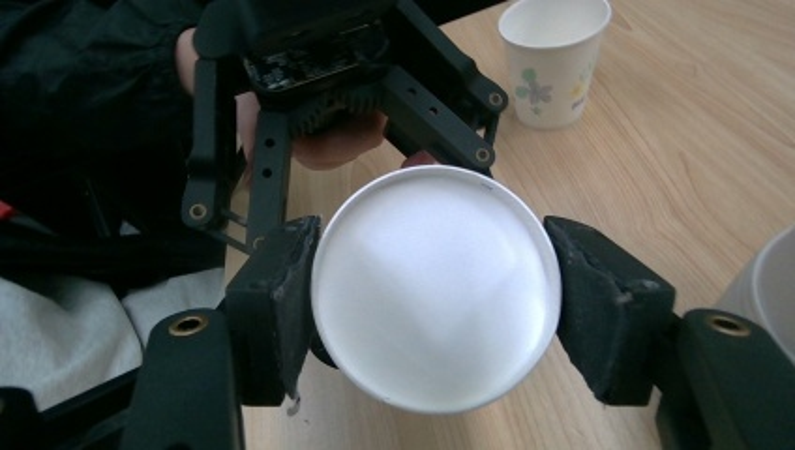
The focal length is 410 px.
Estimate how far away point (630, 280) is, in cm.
7.0
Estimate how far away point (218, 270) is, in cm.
36.2
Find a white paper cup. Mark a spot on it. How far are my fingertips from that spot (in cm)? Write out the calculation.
Where the fingertips would meet: at (428, 255), depth: about 11.2 cm
White paper cup: at (437, 272), depth: about 8.7 cm
Ahead = object depth - fingertip depth = 8.7 - 11.2 = -2.5 cm
Right of the fingertips: about 0.0 cm
Down from the fingertips: about 0.2 cm
Total distance = sqrt(ahead^2 + right^2 + down^2) = sqrt((-2.5)^2 + 0.0^2 + 0.2^2) = 2.5 cm
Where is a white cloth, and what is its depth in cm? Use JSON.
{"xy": [74, 332], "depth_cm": 28.5}
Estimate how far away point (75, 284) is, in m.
0.313
